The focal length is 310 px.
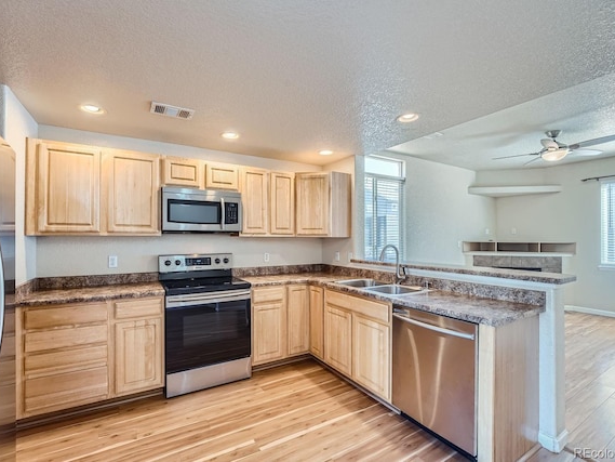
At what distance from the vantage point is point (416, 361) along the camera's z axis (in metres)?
2.21

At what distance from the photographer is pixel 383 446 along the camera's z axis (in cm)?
207

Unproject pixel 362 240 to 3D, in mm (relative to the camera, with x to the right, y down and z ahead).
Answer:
(678, 122, 3827)

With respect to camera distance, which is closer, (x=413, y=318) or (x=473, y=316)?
(x=473, y=316)

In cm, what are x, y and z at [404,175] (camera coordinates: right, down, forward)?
(160, -91, 511)

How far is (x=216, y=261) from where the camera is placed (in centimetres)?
342

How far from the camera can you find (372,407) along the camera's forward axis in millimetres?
2557

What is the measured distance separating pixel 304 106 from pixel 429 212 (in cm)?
382

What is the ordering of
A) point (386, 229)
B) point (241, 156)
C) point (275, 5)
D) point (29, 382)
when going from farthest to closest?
1. point (386, 229)
2. point (241, 156)
3. point (29, 382)
4. point (275, 5)

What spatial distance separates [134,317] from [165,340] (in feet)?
1.07

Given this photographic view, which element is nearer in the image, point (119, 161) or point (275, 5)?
point (275, 5)

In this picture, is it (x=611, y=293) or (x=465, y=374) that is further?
(x=611, y=293)

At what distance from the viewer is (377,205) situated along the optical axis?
15.9 ft

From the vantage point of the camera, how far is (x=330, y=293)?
3.14m

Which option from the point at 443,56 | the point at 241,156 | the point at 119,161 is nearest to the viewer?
the point at 443,56

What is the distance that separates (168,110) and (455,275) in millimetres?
2665

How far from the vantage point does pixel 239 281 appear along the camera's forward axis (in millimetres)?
3110

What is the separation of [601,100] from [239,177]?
3571 mm

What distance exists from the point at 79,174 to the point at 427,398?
3237 millimetres

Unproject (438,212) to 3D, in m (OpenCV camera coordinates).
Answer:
(2.34, -0.33, 5.59)

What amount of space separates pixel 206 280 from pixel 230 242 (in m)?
0.55

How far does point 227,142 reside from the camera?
10.5 ft

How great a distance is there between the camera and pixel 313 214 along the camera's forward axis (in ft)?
12.2
